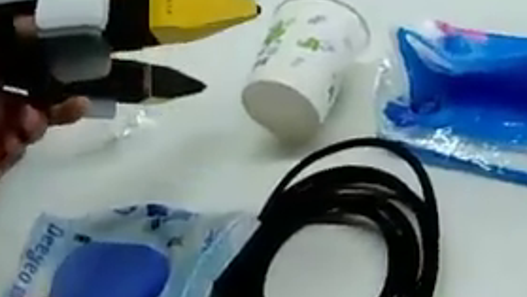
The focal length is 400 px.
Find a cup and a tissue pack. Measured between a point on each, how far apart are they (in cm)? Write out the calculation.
Cup: pixel (297, 67), depth ~ 22.7 cm
Tissue pack: pixel (501, 103), depth ~ 16.9 cm
Gap across the image ~ 10.2 cm
Depth gap = 22.7 - 16.9 = 5.8 cm
Total distance = sqrt(gap across the image**2 + depth gap**2) = sqrt(10.2**2 + 5.8**2) = 11.7 cm
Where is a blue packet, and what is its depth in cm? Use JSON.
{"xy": [106, 294], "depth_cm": 21.6}
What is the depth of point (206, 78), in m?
0.41
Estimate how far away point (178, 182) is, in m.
0.30
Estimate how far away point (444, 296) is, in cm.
13.3
